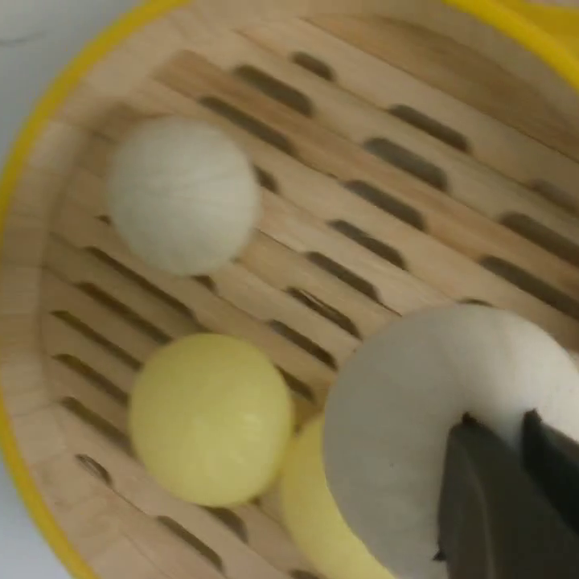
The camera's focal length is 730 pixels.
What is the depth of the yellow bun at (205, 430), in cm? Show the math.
Real span ≈ 5.5 cm
Edges: (183, 498), (236, 338)
Apparent span = sqrt((236 - 183)^2 + (498 - 338)^2) = 169 px
Distance = focal length * real span / apparent span = 730 * 5.5 / 169 = 23.8 cm
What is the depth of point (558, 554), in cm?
7.3
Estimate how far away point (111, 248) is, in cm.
27.5
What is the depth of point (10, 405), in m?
0.25
